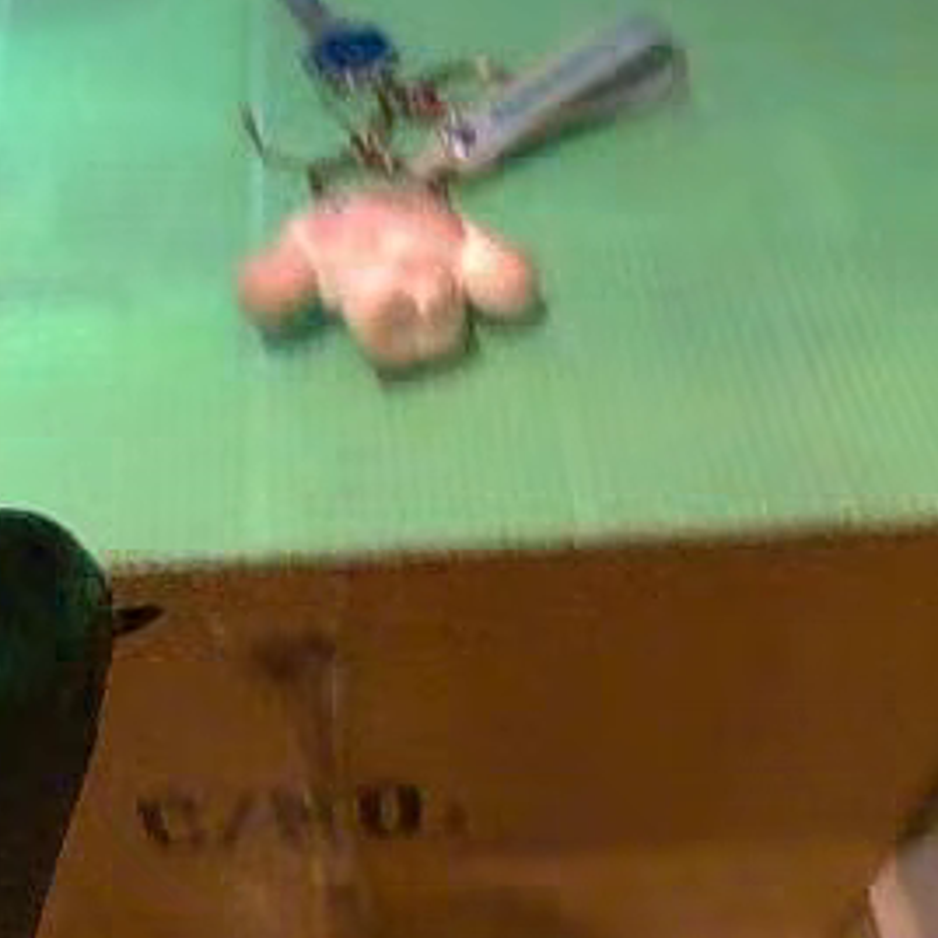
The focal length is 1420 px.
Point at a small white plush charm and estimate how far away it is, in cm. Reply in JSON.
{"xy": [383, 257], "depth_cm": 25.6}
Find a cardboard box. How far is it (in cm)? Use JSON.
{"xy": [484, 799], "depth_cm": 54.3}
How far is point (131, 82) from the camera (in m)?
0.335
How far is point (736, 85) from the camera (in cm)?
32.8
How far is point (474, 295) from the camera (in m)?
0.267
